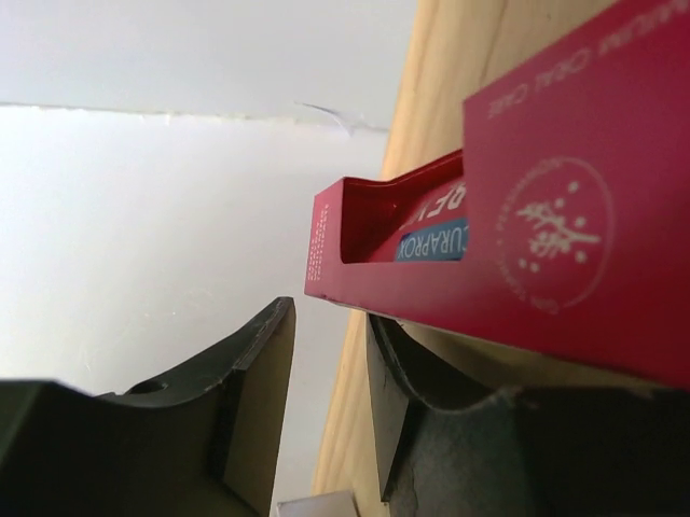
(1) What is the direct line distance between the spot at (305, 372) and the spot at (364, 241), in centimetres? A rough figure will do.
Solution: 32 centimetres.
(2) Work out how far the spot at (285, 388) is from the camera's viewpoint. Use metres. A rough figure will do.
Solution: 0.13 metres.
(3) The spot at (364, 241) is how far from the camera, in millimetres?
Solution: 134 millimetres.
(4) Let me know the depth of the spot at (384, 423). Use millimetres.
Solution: 88 millimetres.
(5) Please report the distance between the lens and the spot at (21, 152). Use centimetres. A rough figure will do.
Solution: 38 centimetres.
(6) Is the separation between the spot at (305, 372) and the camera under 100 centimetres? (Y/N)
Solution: Y.
